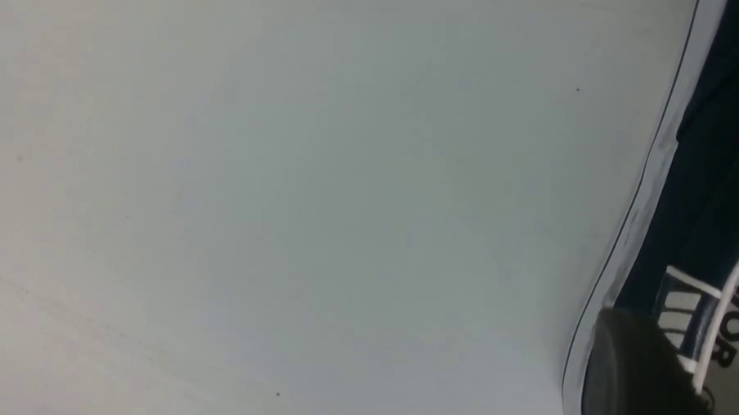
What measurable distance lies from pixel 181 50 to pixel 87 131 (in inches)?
1.48

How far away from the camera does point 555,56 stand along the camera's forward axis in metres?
0.22

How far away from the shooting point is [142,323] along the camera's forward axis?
239 millimetres

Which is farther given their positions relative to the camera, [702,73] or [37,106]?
[37,106]

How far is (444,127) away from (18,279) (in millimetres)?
139

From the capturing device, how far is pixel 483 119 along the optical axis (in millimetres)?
228

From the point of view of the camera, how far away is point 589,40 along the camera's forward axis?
0.22m

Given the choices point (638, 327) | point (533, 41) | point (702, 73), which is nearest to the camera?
point (638, 327)

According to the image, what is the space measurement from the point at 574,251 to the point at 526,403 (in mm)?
52

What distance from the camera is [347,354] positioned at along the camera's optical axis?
0.784 feet

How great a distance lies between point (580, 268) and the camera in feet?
0.77

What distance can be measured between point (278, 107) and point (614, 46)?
106mm

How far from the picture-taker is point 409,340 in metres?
0.24

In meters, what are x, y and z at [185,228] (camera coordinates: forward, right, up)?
(0.235, -0.057, -0.006)

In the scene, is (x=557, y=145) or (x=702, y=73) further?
(x=557, y=145)

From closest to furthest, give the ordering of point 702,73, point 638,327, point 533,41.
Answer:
point 638,327 < point 702,73 < point 533,41

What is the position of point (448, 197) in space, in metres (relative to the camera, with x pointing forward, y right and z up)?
(0.231, 0.025, 0.003)

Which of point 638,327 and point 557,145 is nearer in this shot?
point 638,327

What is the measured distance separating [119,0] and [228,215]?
7.2 cm

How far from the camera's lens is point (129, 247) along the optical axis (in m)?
0.24

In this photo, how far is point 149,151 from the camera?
0.23 m

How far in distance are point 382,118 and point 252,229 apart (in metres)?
0.05

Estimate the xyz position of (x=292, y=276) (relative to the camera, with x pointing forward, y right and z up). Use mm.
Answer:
(236, -24, -22)
